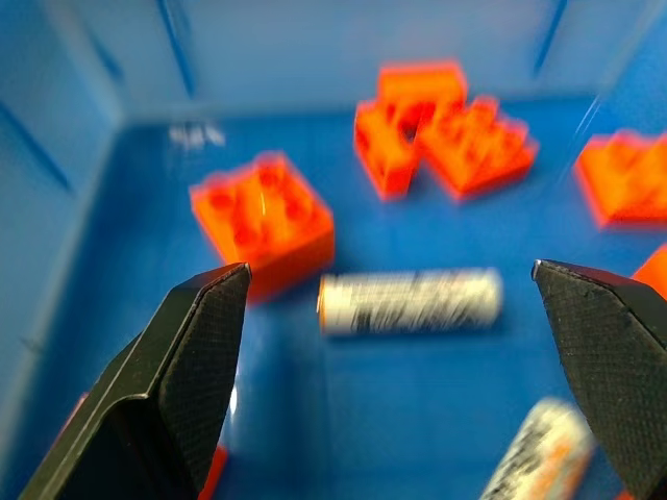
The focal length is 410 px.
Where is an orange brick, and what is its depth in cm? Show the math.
Location: (265, 219)
Edge pixels: (219, 252), (314, 191)
Size in pixels = √((314 - 219)² + (252 - 191)²) = 113 px
True size ≈ 3.3 cm
Distance from the camera = focal length × true size / size in pixels = 410 × 3.3 / 113 = 12.0 cm
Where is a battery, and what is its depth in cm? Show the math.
Location: (424, 301)
Edge pixels: (318, 306), (501, 297)
Size in pixels = √((501 - 318)² + (306 - 297)²) = 183 px
True size ≈ 5.2 cm
Distance from the camera = focal length × true size / size in pixels = 410 × 5.2 / 183 = 11.7 cm
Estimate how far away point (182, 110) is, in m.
0.172
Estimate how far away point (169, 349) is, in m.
0.065
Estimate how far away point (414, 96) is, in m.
0.163
